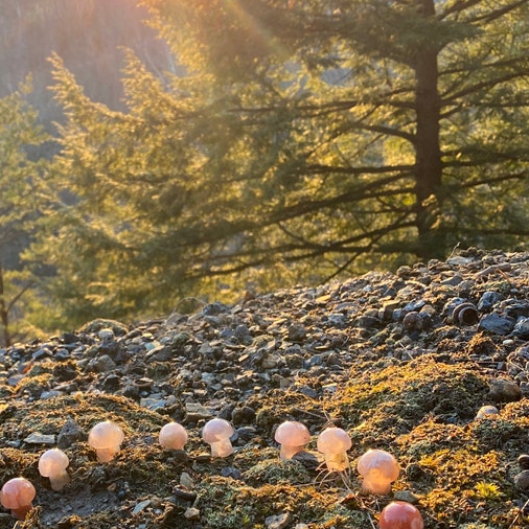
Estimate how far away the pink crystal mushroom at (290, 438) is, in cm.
47.5
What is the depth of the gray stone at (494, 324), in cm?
58.6
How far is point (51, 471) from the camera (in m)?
0.487
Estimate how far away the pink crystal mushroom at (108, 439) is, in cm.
49.6
